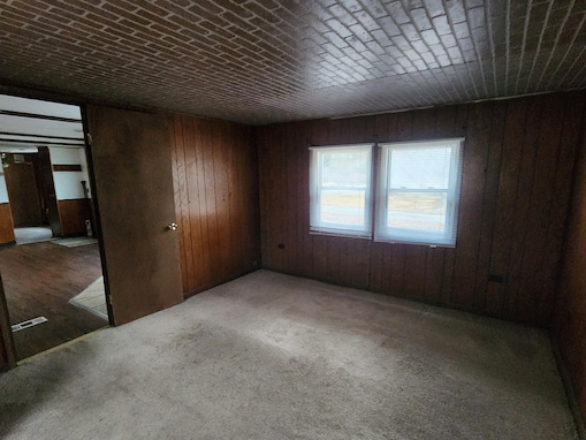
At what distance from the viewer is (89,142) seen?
300cm

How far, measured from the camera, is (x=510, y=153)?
3105 mm

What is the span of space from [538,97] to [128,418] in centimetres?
433

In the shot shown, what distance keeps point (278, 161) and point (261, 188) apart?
20.8 inches

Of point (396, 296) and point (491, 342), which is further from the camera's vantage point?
point (396, 296)

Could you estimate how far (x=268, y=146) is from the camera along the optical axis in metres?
4.77

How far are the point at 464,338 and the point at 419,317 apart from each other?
0.52 meters

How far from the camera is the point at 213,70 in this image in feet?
7.56

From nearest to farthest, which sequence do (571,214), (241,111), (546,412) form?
(546,412) < (571,214) < (241,111)

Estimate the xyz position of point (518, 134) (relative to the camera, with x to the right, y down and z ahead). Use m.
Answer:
(2.25, -0.84, 3.06)

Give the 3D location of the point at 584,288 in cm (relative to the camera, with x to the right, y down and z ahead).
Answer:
(204, 49, 207)

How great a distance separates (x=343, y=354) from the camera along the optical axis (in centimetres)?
263

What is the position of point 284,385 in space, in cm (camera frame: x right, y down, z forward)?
(-6, 125, 222)

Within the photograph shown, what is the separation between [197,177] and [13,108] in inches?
81.8

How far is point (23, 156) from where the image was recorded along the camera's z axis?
9.40 metres

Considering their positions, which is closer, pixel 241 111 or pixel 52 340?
pixel 52 340

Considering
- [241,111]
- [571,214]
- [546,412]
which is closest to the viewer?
[546,412]

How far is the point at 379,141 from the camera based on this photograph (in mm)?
3825

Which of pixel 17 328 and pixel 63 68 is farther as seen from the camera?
pixel 17 328

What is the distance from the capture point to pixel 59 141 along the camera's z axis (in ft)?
22.6

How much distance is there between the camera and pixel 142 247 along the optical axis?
11.1ft

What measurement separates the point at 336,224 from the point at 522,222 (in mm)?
2116

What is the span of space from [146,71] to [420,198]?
118 inches
